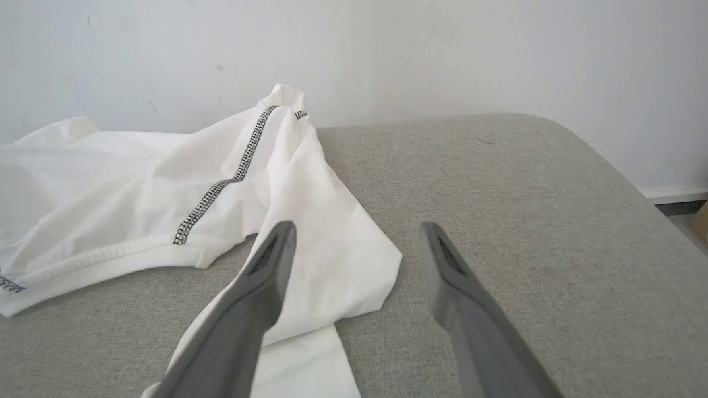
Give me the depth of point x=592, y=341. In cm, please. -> 18.1
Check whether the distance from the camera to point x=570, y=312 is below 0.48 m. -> Yes.
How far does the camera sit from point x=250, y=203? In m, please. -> 0.246
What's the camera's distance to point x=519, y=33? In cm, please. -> 42.8
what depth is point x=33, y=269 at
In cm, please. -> 19.9
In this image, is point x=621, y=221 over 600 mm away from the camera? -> No.
